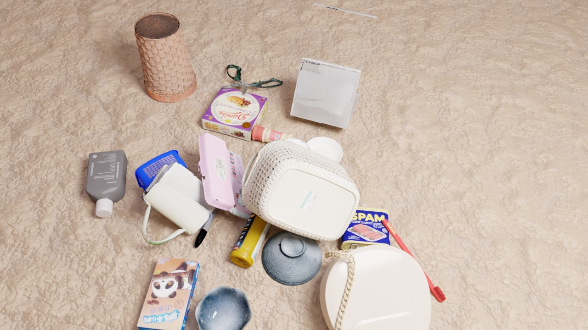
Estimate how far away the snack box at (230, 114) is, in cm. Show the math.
Endpoints: (209, 105), (261, 120)
Physical span: about 15.3 cm
Apparent span = sqrt((261 - 209)^2 + (120 - 105)^2) = 54 px
Focal length: about 420 px
Depth = focal length * physical span / apparent span = 420 * 15.3 / 54 = 119.0 cm
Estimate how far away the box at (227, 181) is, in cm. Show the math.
Endpoints: (202, 134), (247, 218)
Physical span: about 22.9 cm
Apparent span = sqrt((247 - 202)^2 + (218 - 134)^2) = 95 px
Depth = focal length * physical span / apparent span = 420 * 22.9 / 95 = 101.2 cm
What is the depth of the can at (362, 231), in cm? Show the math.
Endpoints: (341, 237), (389, 237)
Physical span: about 11.2 cm
Apparent span = 389 - 341 = 48 px
Depth = focal length * physical span / apparent span = 420 * 11.2 / 48 = 98.0 cm
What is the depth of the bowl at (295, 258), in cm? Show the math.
Endpoints: (261, 258), (322, 258)
Physical span: about 13.4 cm
Apparent span = 322 - 261 = 61 px
Depth = focal length * physical span / apparent span = 420 * 13.4 / 61 = 92.3 cm
